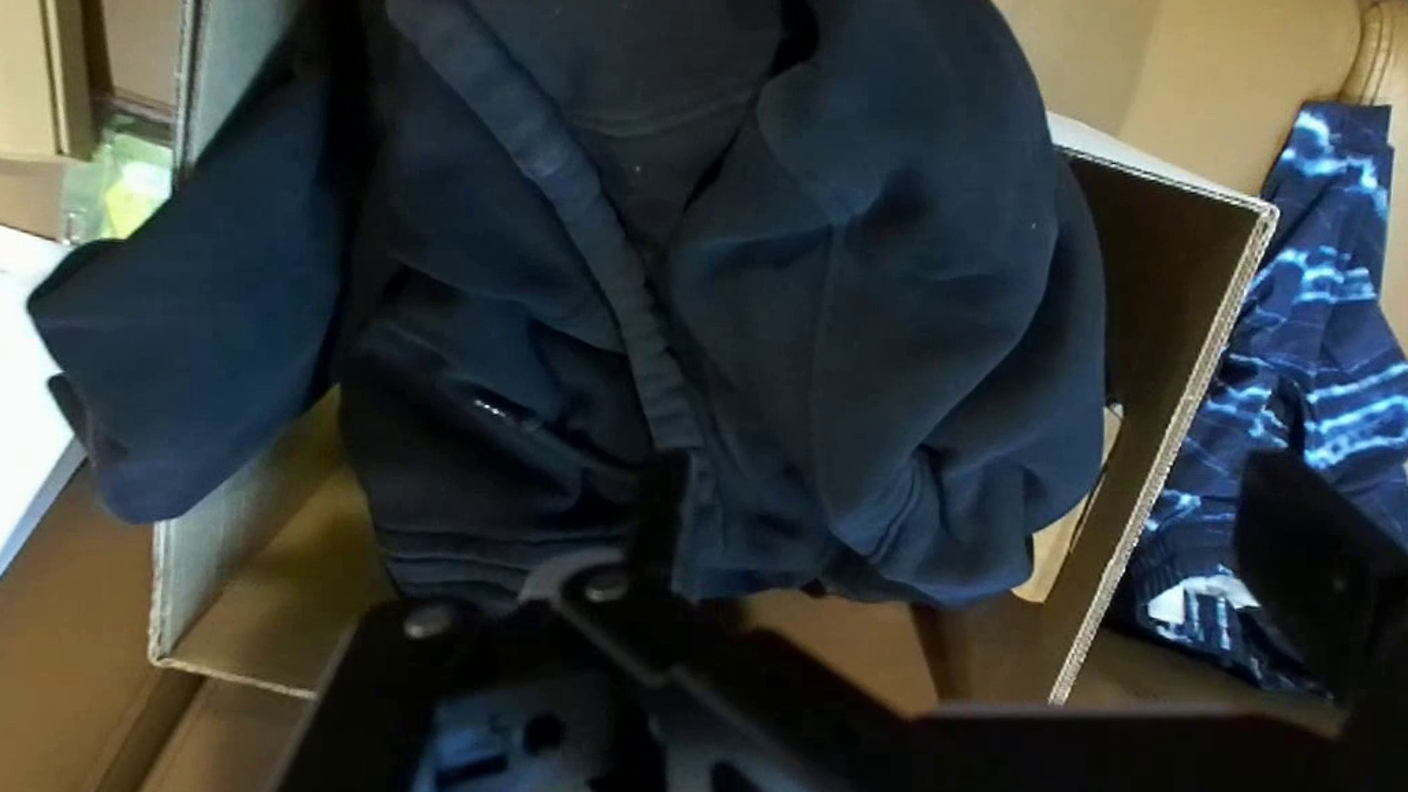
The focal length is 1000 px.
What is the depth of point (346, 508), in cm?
54.4
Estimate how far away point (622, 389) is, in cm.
45.4
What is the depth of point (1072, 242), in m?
0.343
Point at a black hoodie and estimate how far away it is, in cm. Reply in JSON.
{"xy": [727, 255], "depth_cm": 34.6}
